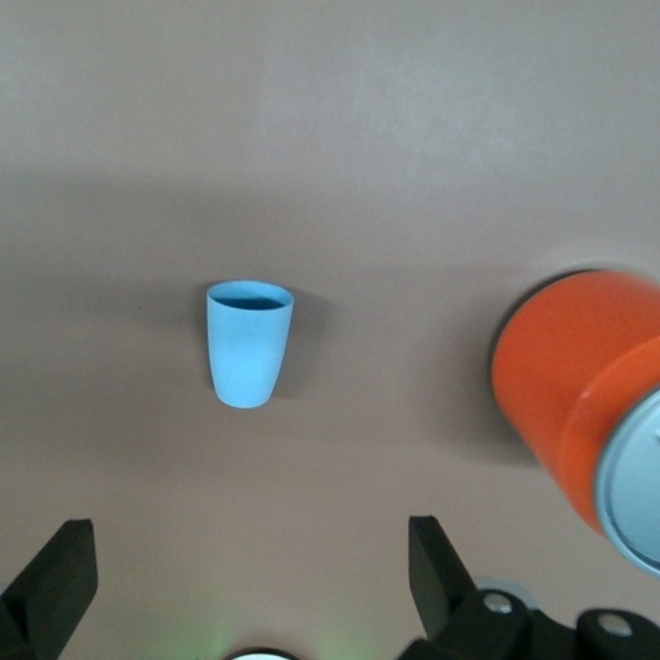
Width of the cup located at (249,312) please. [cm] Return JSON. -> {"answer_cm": 6.9}
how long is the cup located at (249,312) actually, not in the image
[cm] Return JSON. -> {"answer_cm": 12.0}
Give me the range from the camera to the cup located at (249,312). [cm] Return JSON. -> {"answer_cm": 45.7}
